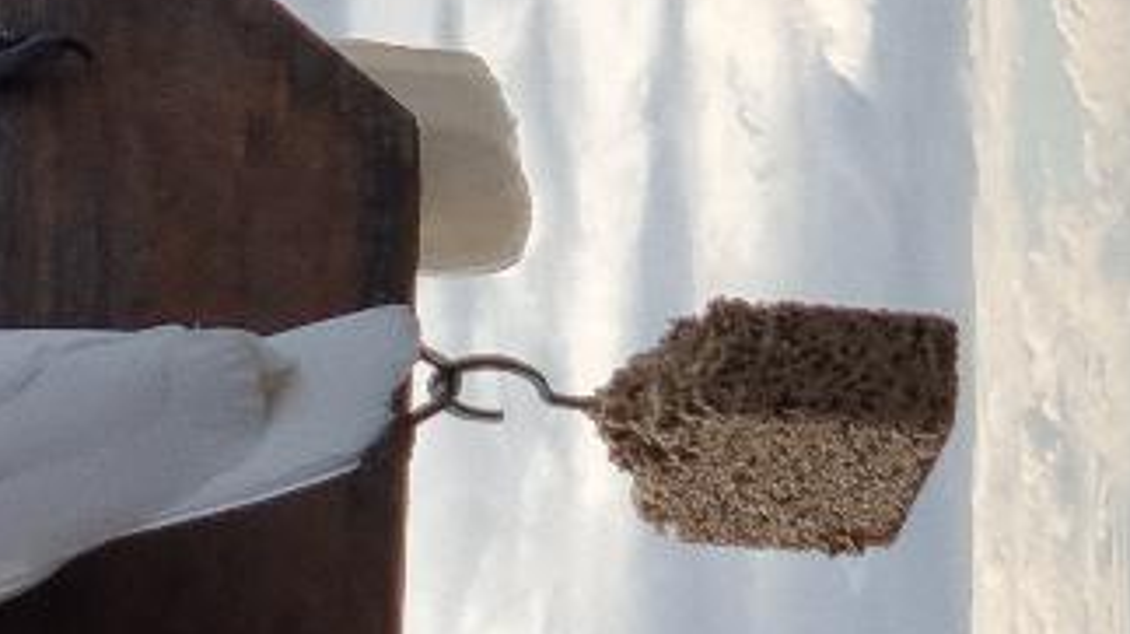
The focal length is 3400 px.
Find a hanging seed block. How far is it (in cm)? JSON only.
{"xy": [785, 422], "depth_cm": 115.3}
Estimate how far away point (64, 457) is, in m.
1.009
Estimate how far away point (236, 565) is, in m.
1.062
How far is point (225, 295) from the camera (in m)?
1.118
